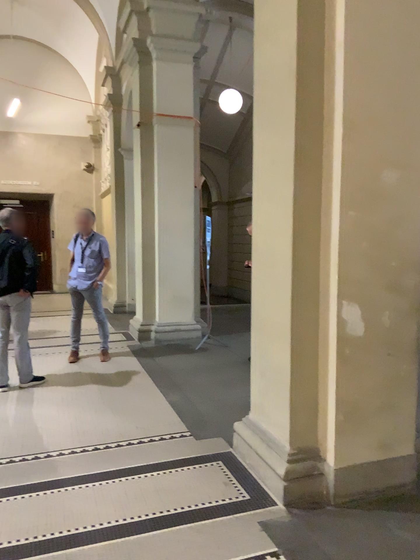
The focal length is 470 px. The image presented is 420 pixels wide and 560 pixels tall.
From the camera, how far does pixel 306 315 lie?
2.69 metres

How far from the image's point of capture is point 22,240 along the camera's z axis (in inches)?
182

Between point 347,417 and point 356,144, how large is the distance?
153 centimetres

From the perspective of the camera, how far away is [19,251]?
457 cm

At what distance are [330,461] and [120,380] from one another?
105 inches

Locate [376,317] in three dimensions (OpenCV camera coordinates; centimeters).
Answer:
(94, 22, 264)

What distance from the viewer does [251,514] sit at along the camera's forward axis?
2.53 meters

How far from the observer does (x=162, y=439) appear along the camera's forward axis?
3.46 meters

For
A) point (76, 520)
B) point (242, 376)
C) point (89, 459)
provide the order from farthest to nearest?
point (242, 376) → point (89, 459) → point (76, 520)

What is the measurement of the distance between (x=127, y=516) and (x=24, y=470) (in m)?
0.89

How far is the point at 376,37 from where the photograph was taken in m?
2.50

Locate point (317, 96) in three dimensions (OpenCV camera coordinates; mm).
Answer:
(589, -1009, 2582)

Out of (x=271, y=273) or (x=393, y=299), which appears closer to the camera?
(x=393, y=299)

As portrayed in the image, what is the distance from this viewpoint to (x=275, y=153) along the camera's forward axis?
108 inches

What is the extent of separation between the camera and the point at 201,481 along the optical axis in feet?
9.37

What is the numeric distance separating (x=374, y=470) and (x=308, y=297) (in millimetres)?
1087

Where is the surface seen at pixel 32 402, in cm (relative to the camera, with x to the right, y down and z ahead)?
(-159, 111, 416)

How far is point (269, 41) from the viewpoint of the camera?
2693mm

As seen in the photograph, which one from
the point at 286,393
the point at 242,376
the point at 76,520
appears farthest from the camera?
the point at 242,376

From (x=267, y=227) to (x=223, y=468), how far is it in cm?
158

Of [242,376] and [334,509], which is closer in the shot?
[334,509]

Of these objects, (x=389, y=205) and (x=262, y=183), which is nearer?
(x=389, y=205)

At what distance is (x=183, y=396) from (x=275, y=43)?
10.0 feet
